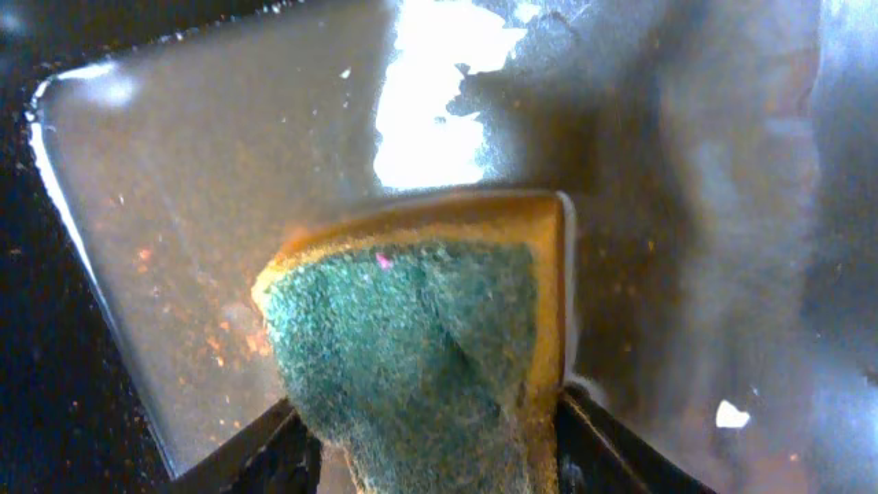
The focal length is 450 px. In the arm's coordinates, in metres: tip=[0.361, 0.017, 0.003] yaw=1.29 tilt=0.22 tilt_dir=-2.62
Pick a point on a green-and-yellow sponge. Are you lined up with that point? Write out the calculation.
Green-and-yellow sponge: at (410, 330)
Where the gripper would land: (434, 408)
Offset right in the picture ~ -0.002 m
Offset up in the picture ~ 0.025 m
Picture right, in the arm's axes = (cos(yaw), sin(yaw)) = (cos(1.29), sin(1.29)) = (0.277, 0.961)
Picture up, in the arm's axes = (-sin(yaw), cos(yaw)) = (-0.961, 0.277)
Move = offset right * picture right + offset up * picture up = -0.002 * (0.277, 0.961) + 0.025 * (-0.961, 0.277) = (-0.025, 0.005) m
New position = tip + move = (0.361, 0.017) + (-0.025, 0.005) = (0.336, 0.022) m
Distance to move = sqrt((-0.025)**2 + 0.005**2) = 0.025 m
Lined up (within 0.02 m)? 0.025 >= 0.02, so no
